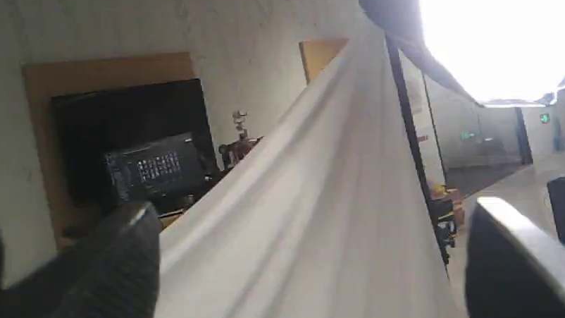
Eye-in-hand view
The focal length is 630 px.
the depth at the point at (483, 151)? about 23.9 ft
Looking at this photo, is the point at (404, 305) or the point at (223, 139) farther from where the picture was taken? the point at (223, 139)
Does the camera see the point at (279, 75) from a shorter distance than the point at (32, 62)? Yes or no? no
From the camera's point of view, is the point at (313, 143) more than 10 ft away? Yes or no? no
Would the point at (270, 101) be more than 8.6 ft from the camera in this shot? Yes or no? yes
